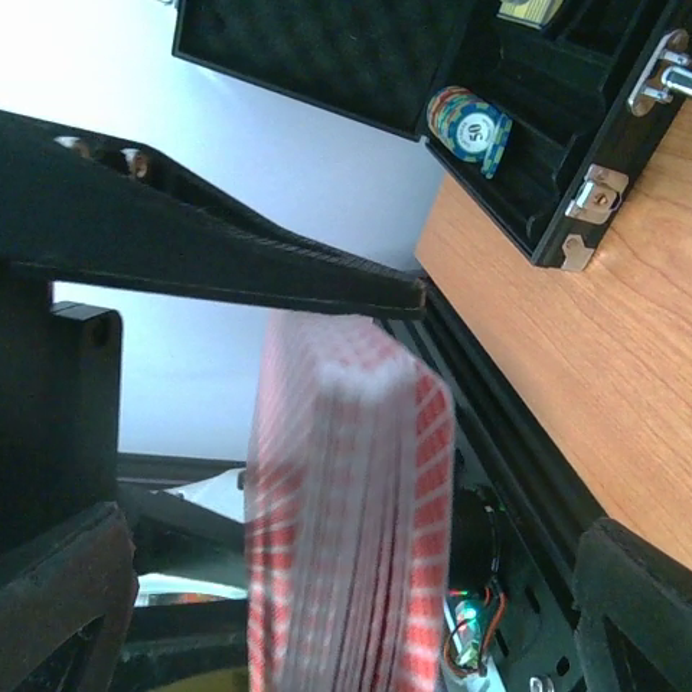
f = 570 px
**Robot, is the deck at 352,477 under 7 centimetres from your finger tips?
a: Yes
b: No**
a

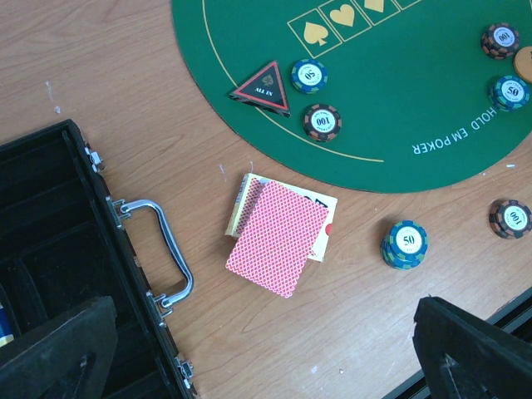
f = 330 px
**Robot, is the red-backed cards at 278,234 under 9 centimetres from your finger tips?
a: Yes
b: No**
b

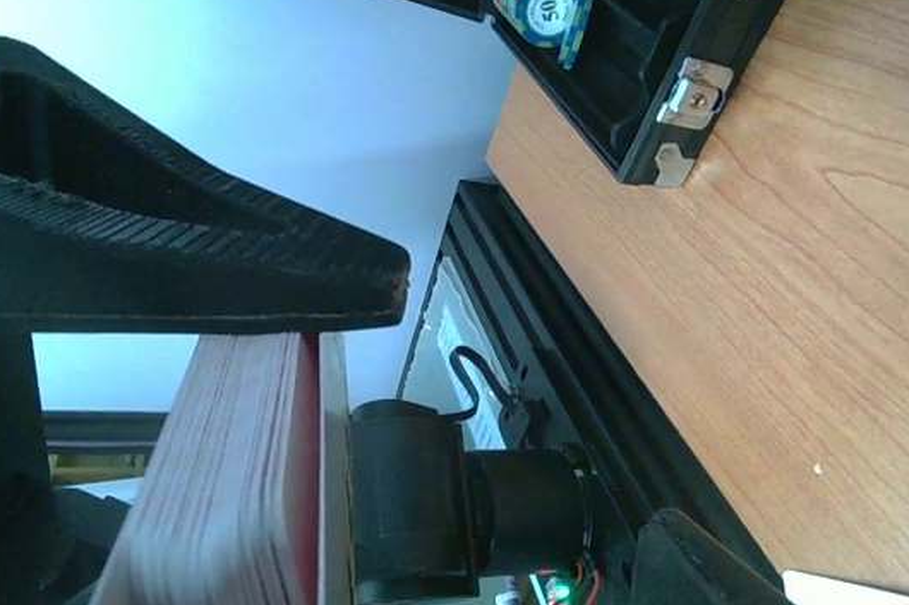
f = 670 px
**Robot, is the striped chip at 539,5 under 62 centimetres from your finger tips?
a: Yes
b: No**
a

